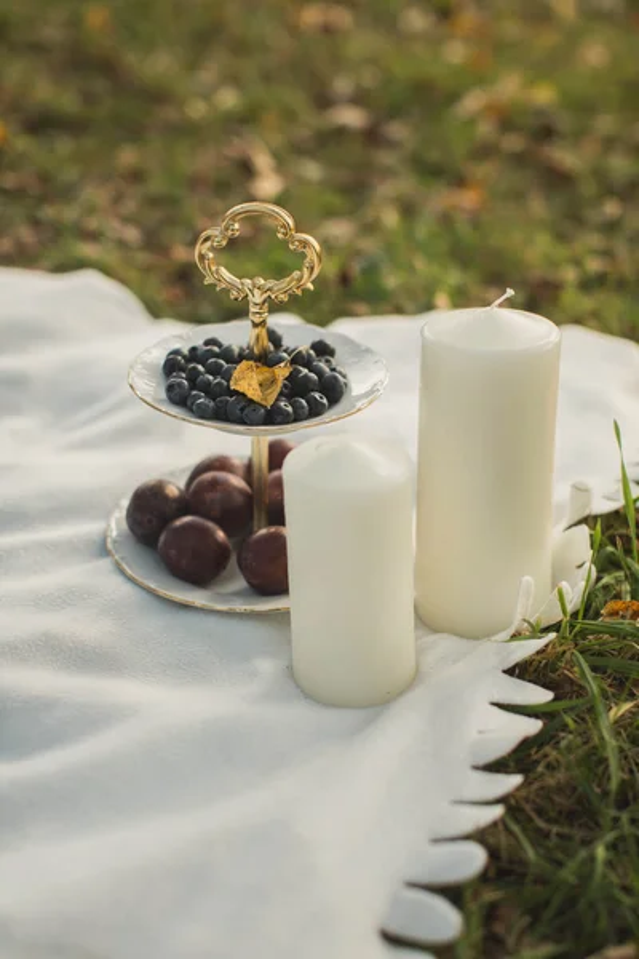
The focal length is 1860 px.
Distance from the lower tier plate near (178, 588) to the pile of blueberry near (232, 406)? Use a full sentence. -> The distance from the pile of blueberry near (232, 406) to the lower tier plate near (178, 588) is 126 millimeters.
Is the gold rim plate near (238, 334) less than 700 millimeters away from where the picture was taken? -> No.
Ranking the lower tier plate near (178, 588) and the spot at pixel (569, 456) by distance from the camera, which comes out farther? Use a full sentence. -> Measured from the camera, the farther of the lower tier plate near (178, 588) and the spot at pixel (569, 456) is the spot at pixel (569, 456).
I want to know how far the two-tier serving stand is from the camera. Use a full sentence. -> In this image, the depth of the two-tier serving stand is roughly 1123 millimeters.
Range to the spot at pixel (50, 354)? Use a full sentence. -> The camera is separated from the spot at pixel (50, 354) by 1454 millimeters.
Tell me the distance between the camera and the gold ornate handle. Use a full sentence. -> The gold ornate handle has a depth from the camera of 1116 millimeters.
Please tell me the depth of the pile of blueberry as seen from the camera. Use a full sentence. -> Relative to the camera, the pile of blueberry sits at a depth of 1077 millimeters.
